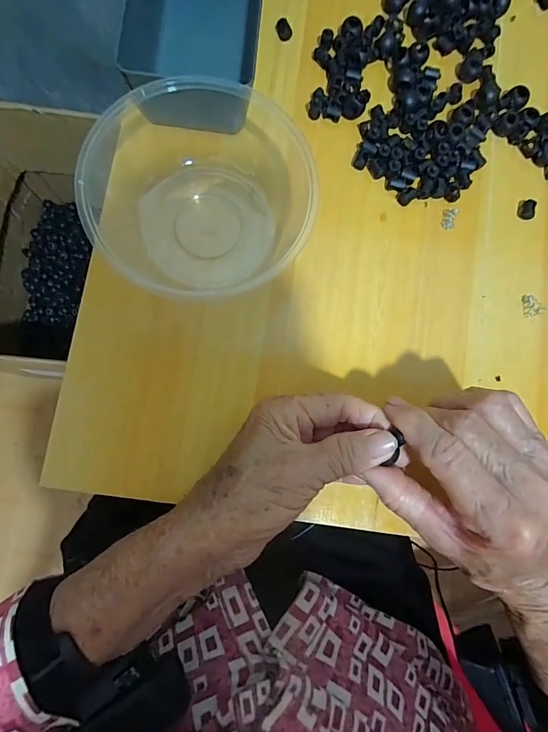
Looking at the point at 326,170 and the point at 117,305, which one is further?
the point at 326,170

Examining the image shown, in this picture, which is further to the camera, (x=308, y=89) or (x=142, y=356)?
(x=308, y=89)

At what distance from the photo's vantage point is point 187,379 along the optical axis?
10.79 inches

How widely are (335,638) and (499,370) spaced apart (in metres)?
0.235

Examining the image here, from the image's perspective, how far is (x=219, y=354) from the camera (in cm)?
27.7

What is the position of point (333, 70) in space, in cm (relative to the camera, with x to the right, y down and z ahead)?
(4.8, -23.8, 30.9)

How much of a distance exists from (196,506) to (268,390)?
10.6 cm

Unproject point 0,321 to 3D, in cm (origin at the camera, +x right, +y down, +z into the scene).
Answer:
(-50.4, -8.2, 70.6)

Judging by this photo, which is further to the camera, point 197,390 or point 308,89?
point 308,89

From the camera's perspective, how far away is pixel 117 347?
0.272 m

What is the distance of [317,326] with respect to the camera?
286mm

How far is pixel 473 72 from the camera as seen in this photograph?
31.5 centimetres

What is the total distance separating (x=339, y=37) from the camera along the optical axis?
0.314 metres

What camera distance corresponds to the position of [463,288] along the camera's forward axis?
297 mm

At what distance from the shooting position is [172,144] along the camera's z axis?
295 millimetres

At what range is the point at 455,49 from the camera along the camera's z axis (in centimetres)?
32.4

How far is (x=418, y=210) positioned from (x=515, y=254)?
0.085 meters

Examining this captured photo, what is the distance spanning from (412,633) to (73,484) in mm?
293

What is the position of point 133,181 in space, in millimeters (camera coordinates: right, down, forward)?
(-103, -135, 282)

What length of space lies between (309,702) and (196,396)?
0.203 metres

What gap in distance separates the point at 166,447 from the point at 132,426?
0.028 meters
